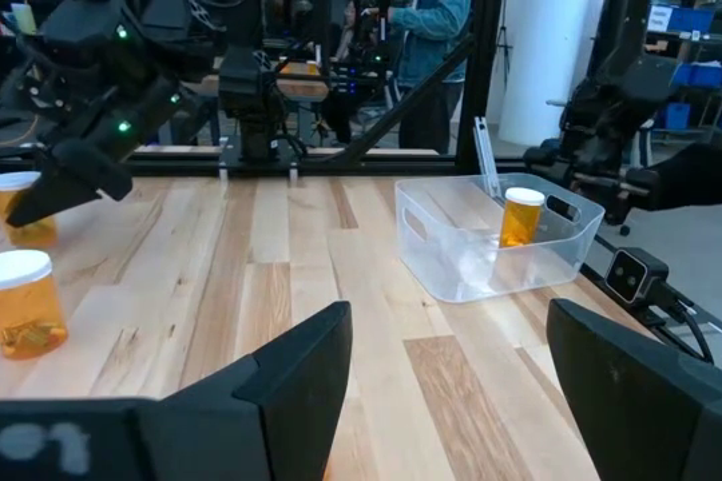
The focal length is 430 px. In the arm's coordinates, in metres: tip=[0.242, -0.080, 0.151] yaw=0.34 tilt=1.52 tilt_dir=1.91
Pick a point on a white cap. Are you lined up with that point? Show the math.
White cap: pixel (15, 267)
Spot straight below the gripper: below the picture
Gap right in the picture ≈ -0.278 m
Gap up in the picture ≈ 0.170 m
Picture right, in the arm's axes = (cos(yaw), sin(yaw)) = (cos(0.34), sin(0.34)) = (0.943, 0.333)
Picture up, in the arm's axes = (-sin(yaw), cos(yaw)) = (-0.333, 0.943)
Move = gap right × picture right + gap up × picture up = -0.278 × (0.943, 0.333) + 0.170 × (-0.333, 0.943) = (-0.319, 0.068) m
Goal = tip + move = (0.242, -0.080) + (-0.319, 0.068) = (-0.077, -0.012) m
Distance to move = √((-0.319)² + 0.068²) = 0.326 m
Lined up (within 0.02 m)? 0.326 ≥ 0.02, so no
